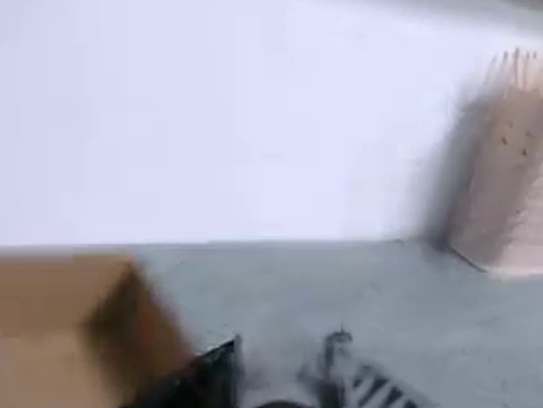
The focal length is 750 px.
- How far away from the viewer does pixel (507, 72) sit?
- About 27.7 in
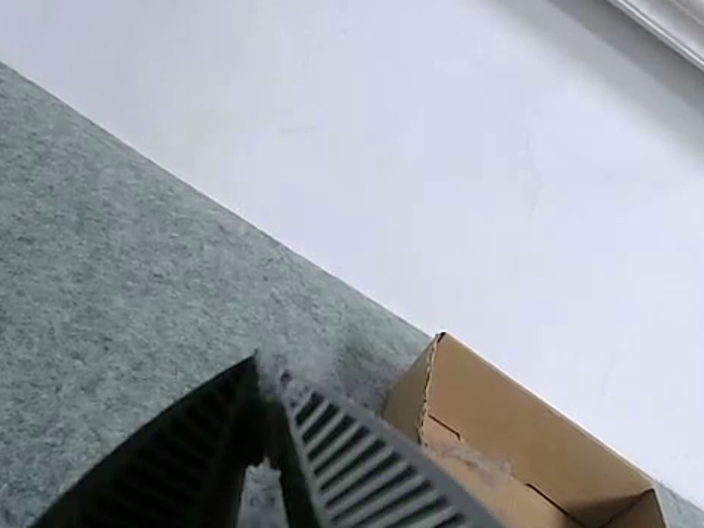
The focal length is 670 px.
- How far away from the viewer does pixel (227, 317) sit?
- About 14.6 in
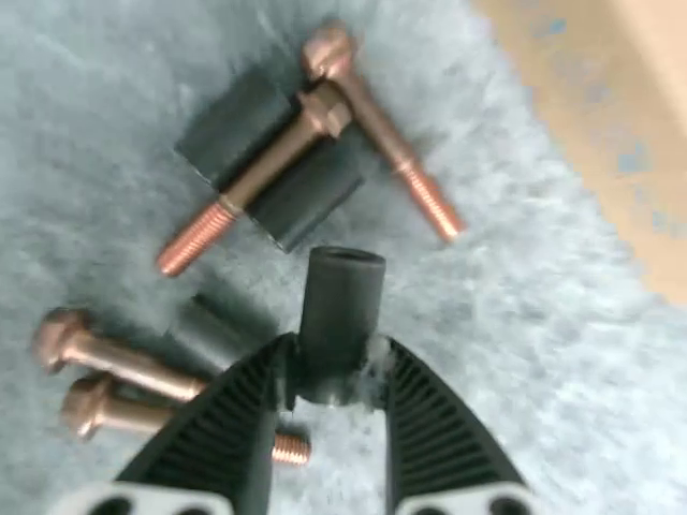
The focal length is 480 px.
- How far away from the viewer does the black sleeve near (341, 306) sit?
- About 4.4 in
